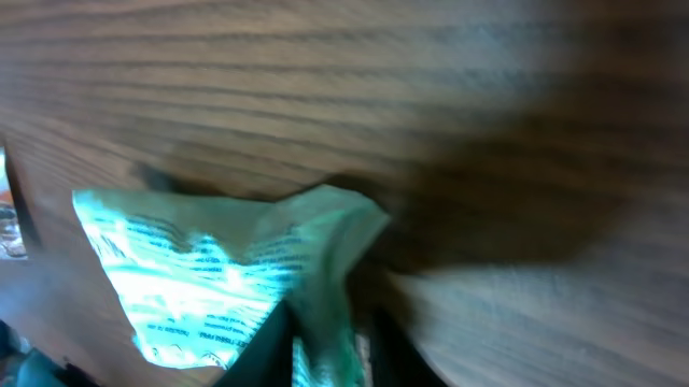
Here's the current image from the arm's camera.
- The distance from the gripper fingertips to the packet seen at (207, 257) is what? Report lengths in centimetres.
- 4.4 centimetres.
